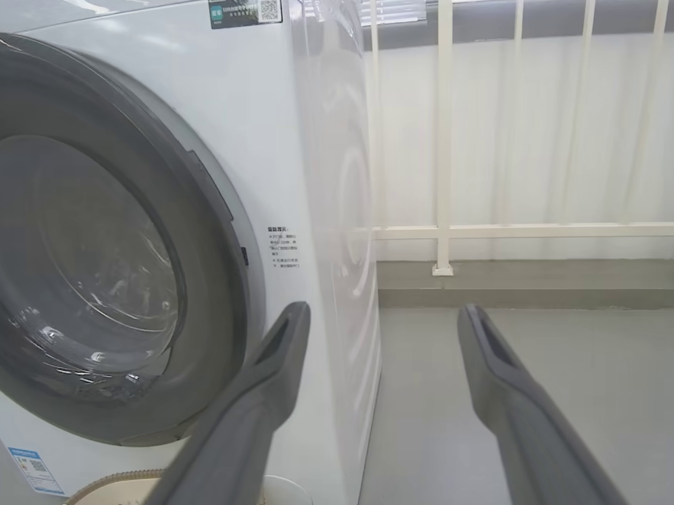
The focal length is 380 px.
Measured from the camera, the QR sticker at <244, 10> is 13.5 inches away.
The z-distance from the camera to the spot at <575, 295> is 43.6 inches.
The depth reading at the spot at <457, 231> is 50.4 inches.
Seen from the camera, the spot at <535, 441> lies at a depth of 2.5 inches.
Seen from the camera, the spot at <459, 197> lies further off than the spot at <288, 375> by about 48.9 inches.
